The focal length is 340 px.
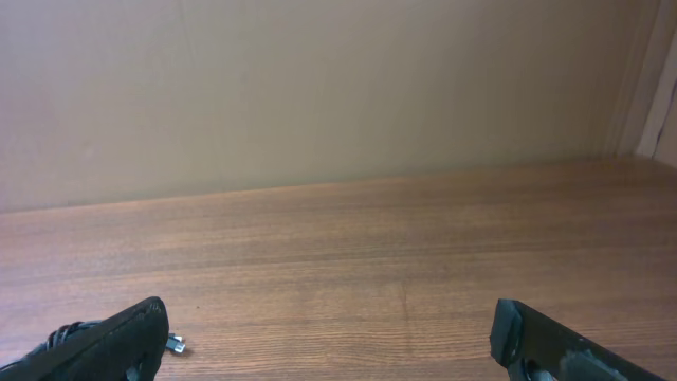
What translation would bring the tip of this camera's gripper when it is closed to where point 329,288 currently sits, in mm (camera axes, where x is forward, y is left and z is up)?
(280, 6, -73)

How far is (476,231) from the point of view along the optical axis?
0.442 m

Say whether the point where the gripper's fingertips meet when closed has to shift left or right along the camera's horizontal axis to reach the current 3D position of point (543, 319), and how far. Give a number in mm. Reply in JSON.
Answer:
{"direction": "right", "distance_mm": 48}

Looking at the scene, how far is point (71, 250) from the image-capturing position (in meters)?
0.508

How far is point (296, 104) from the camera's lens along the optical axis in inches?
22.95

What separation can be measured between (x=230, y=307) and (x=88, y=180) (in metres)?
0.478

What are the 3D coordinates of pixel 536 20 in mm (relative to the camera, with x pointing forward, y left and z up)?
(523, -311, 261)

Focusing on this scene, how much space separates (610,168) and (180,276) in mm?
674

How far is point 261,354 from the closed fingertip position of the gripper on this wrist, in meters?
0.249

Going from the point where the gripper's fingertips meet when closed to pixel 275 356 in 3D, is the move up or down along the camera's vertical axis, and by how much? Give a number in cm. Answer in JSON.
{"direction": "down", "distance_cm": 11.3}

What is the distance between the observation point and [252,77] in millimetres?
564

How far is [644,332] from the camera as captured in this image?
0.935ft

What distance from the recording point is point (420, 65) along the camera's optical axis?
55.4 centimetres

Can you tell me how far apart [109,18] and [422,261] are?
22.99 inches

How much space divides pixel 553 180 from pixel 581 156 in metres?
0.131

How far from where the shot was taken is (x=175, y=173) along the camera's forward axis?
64.0 cm

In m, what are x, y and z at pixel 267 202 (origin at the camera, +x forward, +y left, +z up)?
(0.581, 0.115, -0.022)

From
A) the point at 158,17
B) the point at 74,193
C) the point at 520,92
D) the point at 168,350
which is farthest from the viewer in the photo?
the point at 74,193

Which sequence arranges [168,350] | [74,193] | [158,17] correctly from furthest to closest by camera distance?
[74,193], [158,17], [168,350]

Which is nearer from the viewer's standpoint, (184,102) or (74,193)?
(184,102)

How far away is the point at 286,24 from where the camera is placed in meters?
0.529

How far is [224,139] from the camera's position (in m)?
0.610

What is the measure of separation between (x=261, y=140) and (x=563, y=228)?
475 millimetres

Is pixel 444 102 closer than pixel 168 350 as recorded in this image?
No

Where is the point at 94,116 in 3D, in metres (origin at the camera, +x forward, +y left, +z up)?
(0.594, 0.420, 0.128)

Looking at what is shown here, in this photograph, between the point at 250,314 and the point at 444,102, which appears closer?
the point at 250,314

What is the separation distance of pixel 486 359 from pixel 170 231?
0.459 m
